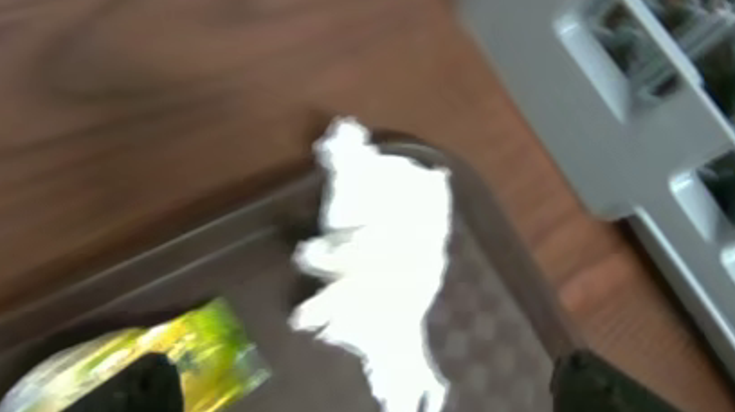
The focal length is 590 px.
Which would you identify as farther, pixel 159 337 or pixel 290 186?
pixel 290 186

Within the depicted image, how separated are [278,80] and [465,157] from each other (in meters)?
0.11

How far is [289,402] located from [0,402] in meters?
0.12

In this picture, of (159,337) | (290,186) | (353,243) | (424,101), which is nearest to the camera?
(159,337)

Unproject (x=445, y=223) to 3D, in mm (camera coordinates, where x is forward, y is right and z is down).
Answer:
(295, 39, 9)

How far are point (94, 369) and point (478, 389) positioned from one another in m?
0.17

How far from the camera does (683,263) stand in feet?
0.98

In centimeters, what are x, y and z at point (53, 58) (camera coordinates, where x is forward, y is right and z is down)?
(29.2, -16.0, -7.5)

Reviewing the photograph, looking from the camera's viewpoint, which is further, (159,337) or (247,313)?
(247,313)

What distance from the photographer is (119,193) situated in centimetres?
28.0

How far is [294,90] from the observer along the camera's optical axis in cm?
32.0

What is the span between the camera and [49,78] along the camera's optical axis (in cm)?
28.9

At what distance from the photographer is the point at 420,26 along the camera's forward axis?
355 millimetres

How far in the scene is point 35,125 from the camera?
280mm

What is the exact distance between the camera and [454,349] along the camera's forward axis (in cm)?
29.3

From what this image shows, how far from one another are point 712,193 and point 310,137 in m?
0.20

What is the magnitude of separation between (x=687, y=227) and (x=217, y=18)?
270 millimetres

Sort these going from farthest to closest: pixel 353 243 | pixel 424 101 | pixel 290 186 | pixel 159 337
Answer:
pixel 424 101
pixel 290 186
pixel 353 243
pixel 159 337

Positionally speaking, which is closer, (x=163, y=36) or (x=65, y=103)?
(x=65, y=103)

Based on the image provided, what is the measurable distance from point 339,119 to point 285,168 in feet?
0.14

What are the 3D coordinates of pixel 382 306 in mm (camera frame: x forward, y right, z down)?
(276, 7, 47)

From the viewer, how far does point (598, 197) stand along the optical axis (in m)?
0.33

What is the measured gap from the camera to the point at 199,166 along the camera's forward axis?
0.29 m
